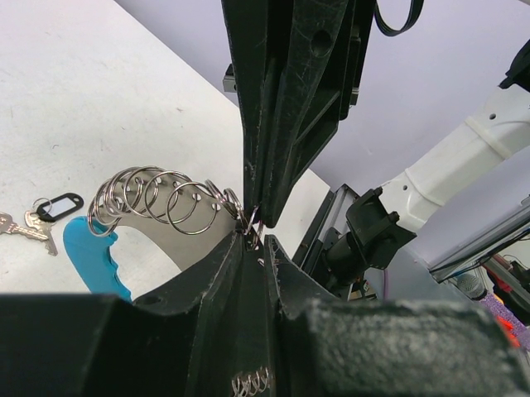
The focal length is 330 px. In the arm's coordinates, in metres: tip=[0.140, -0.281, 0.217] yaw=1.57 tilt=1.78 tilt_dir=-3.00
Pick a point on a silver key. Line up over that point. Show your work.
Silver key: pixel (34, 222)
Going straight down, the gripper lands at: (252, 239)
Error right in the picture ~ -0.127 m
Error up in the picture ~ 0.119 m
Picture right, in the arm's axes = (cos(yaw), sin(yaw)) = (cos(1.57), sin(1.57)) = (0.001, 1.000)
Picture up, in the arm's axes = (-sin(yaw), cos(yaw)) = (-1.000, 0.001)
Move = error right * picture right + error up * picture up = -0.127 * (0.001, 1.000) + 0.119 * (-1.000, 0.001) = (-0.119, -0.127) m
Goal = tip + move = (0.140, -0.281) + (-0.119, -0.127) = (0.021, -0.408) m
Distance to move = sqrt((-0.119)**2 + (-0.127)**2) = 0.174 m
Lined up before the move (within 0.02 m)? 0.174 >= 0.02, so no
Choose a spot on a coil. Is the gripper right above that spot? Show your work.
Coil: pixel (131, 193)
Going straight down, the gripper lands at: (252, 239)
Error right in the picture ~ -0.056 m
Error up in the picture ~ 0.005 m
Picture right, in the arm's axes = (cos(yaw), sin(yaw)) = (cos(1.57), sin(1.57)) = (0.001, 1.000)
Picture up, in the arm's axes = (-sin(yaw), cos(yaw)) = (-1.000, 0.001)
Move = error right * picture right + error up * picture up = -0.056 * (0.001, 1.000) + 0.005 * (-1.000, 0.001) = (-0.005, -0.056) m
Goal = tip + move = (0.140, -0.281) + (-0.005, -0.056) = (0.135, -0.337) m
Distance to move = sqrt((-0.005)**2 + (-0.056)**2) = 0.056 m
Lined up (within 0.02 m)? 0.056 >= 0.02, so no
